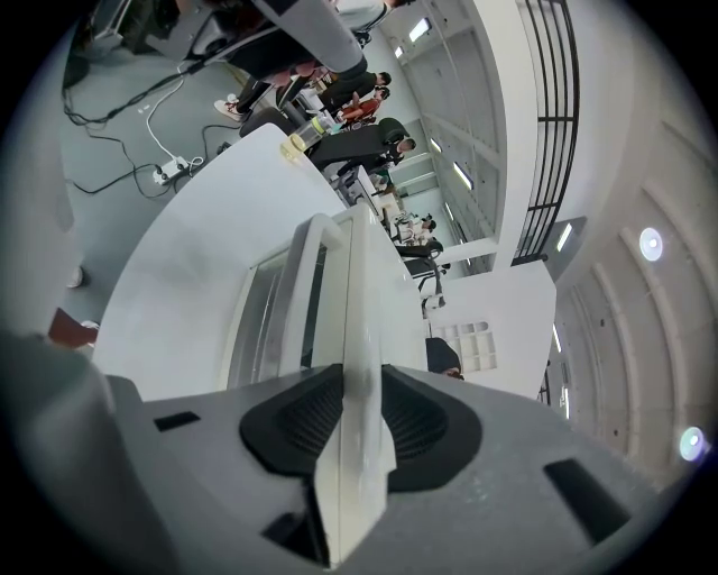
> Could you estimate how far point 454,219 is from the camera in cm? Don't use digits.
Four hundred fifty-nine centimetres
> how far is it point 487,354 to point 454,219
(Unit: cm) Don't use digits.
Three hundred eighty-eight centimetres
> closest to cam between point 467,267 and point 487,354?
Point 487,354
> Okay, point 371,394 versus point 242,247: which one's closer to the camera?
Point 371,394
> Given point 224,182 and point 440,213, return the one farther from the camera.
Point 440,213
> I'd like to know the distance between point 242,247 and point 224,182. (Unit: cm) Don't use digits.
Fifteen centimetres
